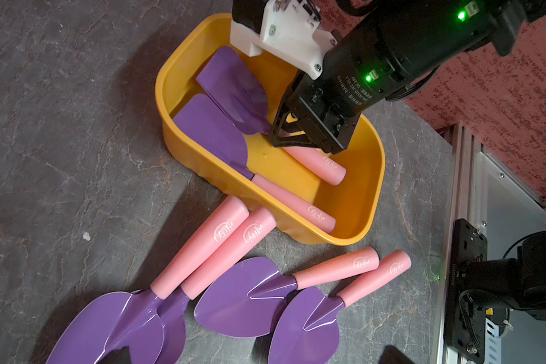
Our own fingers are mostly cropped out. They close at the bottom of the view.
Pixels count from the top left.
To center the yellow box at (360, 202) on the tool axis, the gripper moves 12 centimeters to the right and 3 centimeters down.
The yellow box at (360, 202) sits 24 centimeters from the gripper's fingertips.
